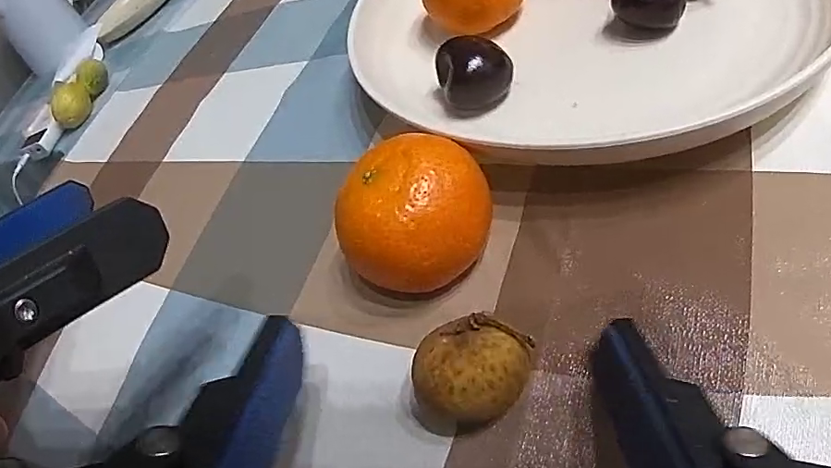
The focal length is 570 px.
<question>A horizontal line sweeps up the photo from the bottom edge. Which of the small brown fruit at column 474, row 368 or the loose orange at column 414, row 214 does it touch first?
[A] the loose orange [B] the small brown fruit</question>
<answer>B</answer>
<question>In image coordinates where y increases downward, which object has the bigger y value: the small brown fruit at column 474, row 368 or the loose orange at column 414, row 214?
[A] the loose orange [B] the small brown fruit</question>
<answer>B</answer>
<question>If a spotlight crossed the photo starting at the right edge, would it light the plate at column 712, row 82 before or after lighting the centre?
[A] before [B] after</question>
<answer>A</answer>
